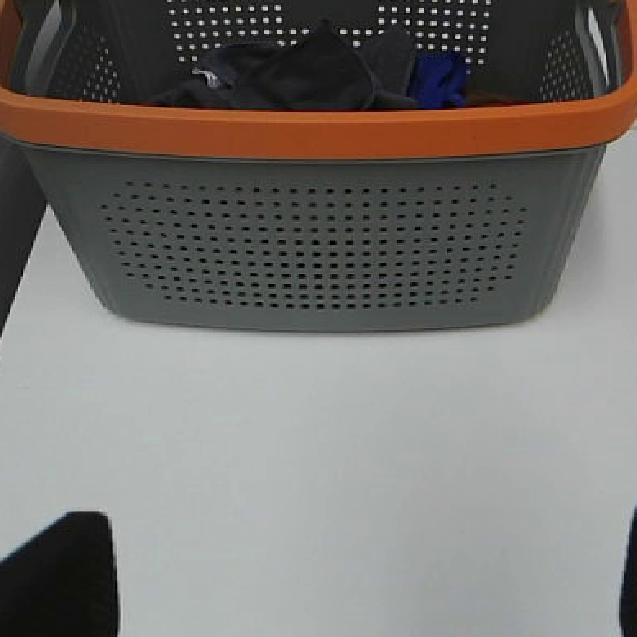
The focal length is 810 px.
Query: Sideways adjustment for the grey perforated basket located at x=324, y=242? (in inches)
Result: Left: 0.8 inches
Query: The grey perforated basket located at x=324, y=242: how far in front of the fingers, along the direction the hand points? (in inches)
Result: 14.7 inches
